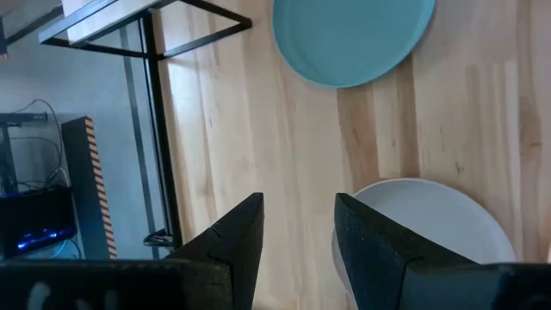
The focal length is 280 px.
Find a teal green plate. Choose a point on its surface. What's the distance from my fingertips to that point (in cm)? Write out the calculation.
Where the fingertips would meet: at (303, 206), depth ~ 11.0 cm
Teal green plate: at (345, 39), depth ~ 33.2 cm
Ahead = object depth - fingertip depth = 33.2 - 11.0 = 22.2 cm
Right of the fingertips ~ 7.1 cm
Down from the fingertips ~ -16.1 cm
Straight-line distance = sqrt(ahead**2 + right**2 + down**2) = sqrt(22.2**2 + 7.1**2 + (-16.1)**2) = 28.3 cm
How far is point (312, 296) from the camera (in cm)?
40.0
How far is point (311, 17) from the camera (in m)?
0.349
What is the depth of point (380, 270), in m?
0.070
